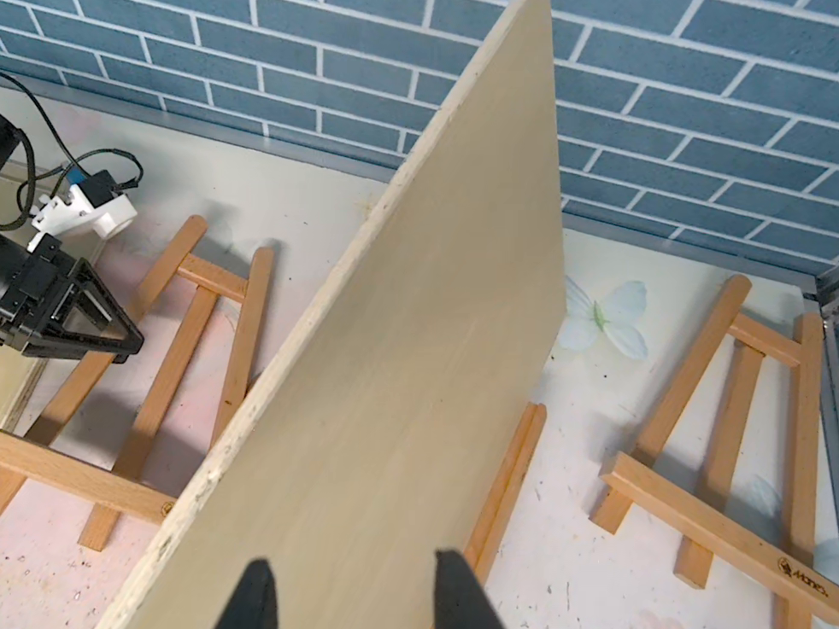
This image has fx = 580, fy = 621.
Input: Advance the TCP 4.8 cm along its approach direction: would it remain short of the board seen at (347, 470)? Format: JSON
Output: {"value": true}
